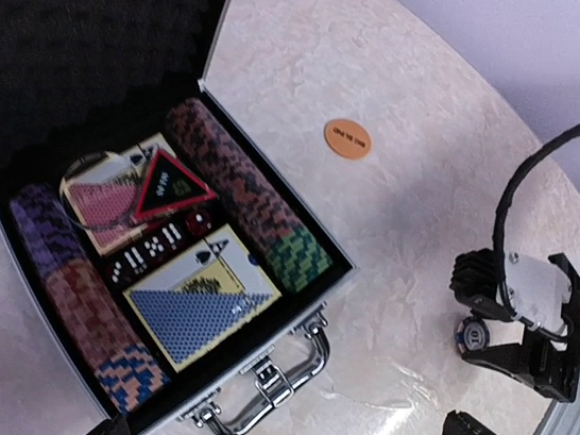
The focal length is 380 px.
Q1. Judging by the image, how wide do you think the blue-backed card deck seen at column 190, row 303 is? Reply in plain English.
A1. Side to side, the width of the blue-backed card deck seen at column 190, row 303 is about 8.8 cm.

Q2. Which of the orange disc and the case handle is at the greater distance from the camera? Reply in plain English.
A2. Comparing the orange disc with the case handle, the object at greater depth is the orange disc.

